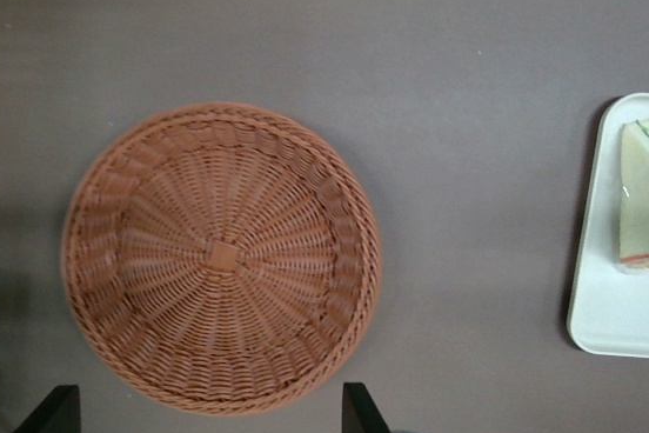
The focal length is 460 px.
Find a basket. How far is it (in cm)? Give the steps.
Location: (221, 251)
Edge pixels: (130, 131), (313, 388)
Apparent size = sqrt((313 - 130)^2 + (388 - 131)^2) = 315 px
Physical size ≈ 28.8 cm
Distance from the camera = focal length * physical size / apparent size = 460 * 28.8 / 315 = 42.1 cm
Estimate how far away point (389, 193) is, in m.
0.460
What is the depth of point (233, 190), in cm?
44.2
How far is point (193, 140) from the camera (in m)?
0.428
